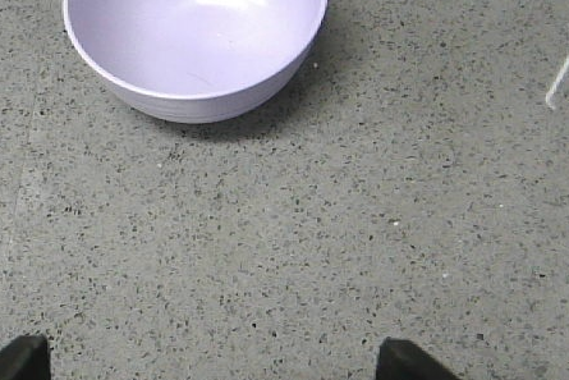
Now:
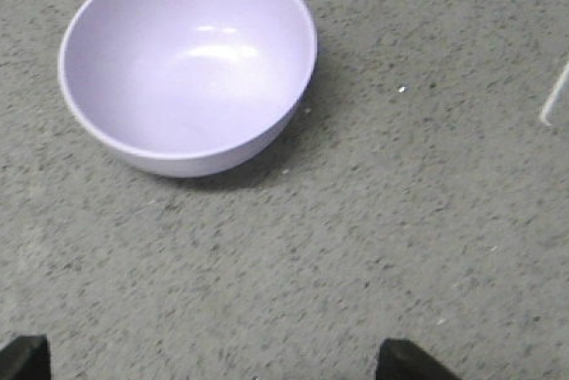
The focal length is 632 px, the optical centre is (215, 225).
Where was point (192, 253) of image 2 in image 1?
[194, 201]
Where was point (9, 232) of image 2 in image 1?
[8, 174]
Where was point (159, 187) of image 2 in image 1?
[162, 135]
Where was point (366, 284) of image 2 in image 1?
[370, 237]
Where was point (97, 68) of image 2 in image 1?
[104, 10]
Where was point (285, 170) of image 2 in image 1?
[291, 123]
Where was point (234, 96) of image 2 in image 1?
[242, 46]
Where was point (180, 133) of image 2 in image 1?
[186, 81]
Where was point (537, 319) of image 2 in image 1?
[541, 276]
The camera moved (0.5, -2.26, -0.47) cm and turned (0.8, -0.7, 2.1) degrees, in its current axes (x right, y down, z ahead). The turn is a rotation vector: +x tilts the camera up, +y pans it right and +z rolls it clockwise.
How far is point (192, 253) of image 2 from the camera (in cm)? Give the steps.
Same point in image 1: (194, 201)
Lens distortion: small
With the camera's turn undone = (194, 201) rotated by (-0.8, 0.7, -2.1) degrees = (201, 210)
Parallax in y = 210 - 253 = -43 px
Pixels from centre = 210 - 225 = -15 px
Depth = (focal length × move down - pixels from centre × move ahead) / parallax = (632 × (-2.26) - (-15) × (-0.47)) / (-43) = (-1428.32 - 7.05) / (-43) = -1435.37 / (-43) = 33.4 cm
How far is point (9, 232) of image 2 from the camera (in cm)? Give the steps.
Same point in image 1: (8, 174)
Lens distortion: small
With the camera's turn undone = (8, 174) rotated by (-0.8, 0.7, -2.1) degrees = (15, 190)
Parallax in y = 190 - 232 = -42 px
Pixels from centre = 190 - 225 = -35 px
Depth = (focal length × move down - pixels from centre × move ahead) / parallax = (632 × (-2.26) - (-35) × (-0.47)) / (-42) = (-1428.32 - 16.45) / (-42) = -1444.77 / (-42) = 34.4 cm
